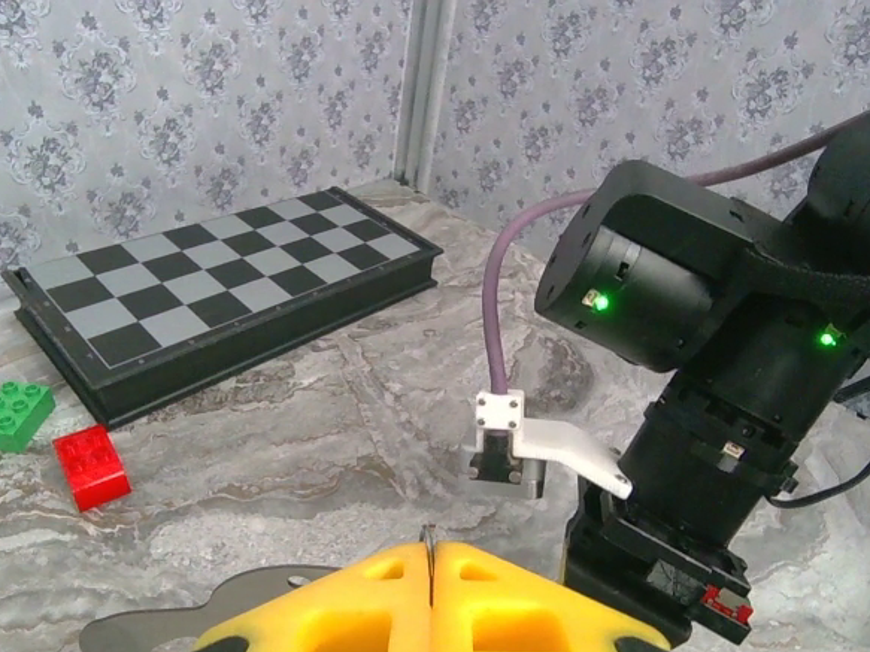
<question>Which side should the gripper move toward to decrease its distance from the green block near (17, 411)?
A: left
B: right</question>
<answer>A</answer>
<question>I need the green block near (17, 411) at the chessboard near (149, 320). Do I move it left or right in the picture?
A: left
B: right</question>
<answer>B</answer>
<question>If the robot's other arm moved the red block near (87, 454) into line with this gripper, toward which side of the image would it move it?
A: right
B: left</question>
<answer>A</answer>
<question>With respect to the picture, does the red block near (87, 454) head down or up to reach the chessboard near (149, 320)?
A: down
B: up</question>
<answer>B</answer>
